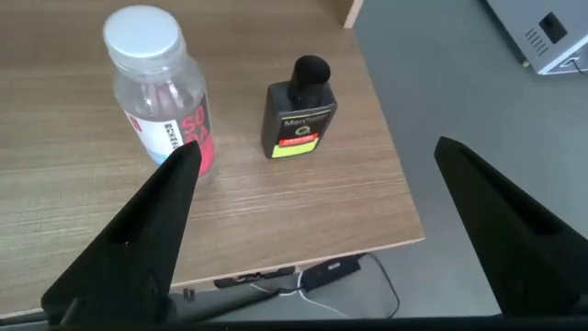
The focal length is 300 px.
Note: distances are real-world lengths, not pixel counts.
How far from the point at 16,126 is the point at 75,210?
0.387ft

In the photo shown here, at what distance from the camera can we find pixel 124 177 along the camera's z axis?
322 millimetres

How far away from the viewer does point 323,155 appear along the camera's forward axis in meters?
0.383

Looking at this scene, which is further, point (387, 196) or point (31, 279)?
point (387, 196)

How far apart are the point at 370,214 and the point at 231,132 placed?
0.197 meters

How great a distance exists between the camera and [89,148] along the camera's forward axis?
32.7 centimetres

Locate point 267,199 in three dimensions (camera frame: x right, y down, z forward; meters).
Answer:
(-0.031, 0.041, 0.344)

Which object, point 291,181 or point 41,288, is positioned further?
point 291,181

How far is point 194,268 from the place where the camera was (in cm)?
29.7

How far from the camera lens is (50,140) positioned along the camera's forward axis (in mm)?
321

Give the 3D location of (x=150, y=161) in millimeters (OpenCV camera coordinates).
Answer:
(-163, -3, 336)

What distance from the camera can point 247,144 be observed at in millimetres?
369

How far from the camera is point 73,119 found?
0.334 m

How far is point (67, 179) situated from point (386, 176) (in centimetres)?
36.4

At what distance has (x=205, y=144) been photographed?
0.259 metres

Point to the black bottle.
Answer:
(299, 116)

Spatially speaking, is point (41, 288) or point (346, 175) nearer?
point (41, 288)

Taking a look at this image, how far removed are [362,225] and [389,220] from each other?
36 millimetres
